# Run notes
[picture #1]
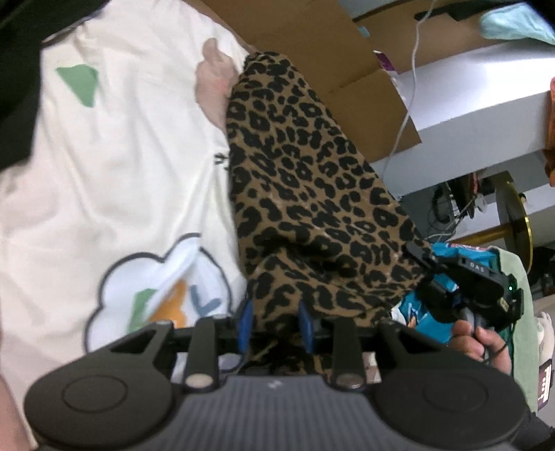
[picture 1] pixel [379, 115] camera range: 54.3 cm.
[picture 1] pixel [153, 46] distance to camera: 19.7 cm.
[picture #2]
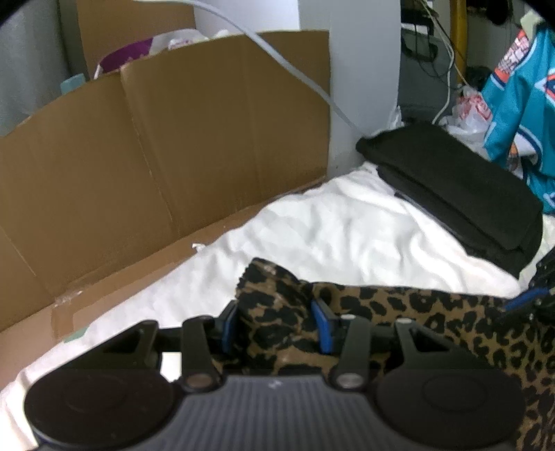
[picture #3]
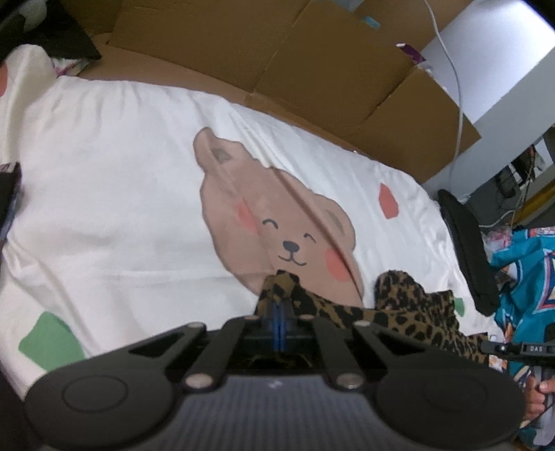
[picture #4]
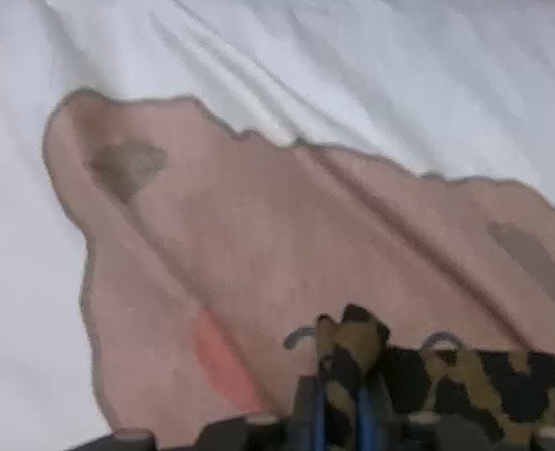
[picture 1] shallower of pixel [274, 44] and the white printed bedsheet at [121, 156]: The white printed bedsheet at [121, 156].
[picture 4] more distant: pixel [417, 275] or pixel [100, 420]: Pixel [417, 275].
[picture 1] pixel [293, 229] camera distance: 22.1 cm.
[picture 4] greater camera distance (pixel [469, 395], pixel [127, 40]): Pixel [127, 40].
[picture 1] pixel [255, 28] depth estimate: 41.4 cm.
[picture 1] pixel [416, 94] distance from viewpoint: 61.2 cm.
